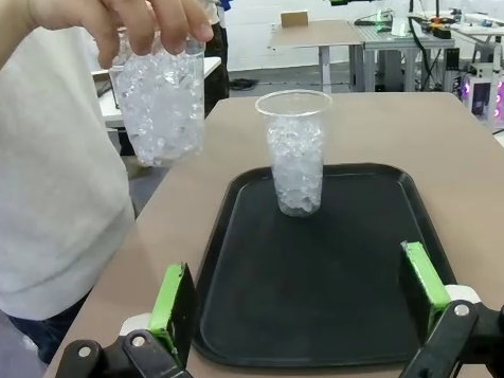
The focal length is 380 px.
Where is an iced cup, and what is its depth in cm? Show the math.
Position in the image: (294, 112)
Opposite edges: (294, 90), (294, 215)
Size in the image = 215 - 90 = 125 px
Real size ≈ 16.0 cm
Distance from the camera = focal length × real size / size in the image = 380 × 16.0 / 125 = 48.6 cm
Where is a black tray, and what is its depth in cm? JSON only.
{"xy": [300, 292], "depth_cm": 37.5}
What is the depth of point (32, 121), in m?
0.355
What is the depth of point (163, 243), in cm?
45.4
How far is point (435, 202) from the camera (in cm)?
50.2
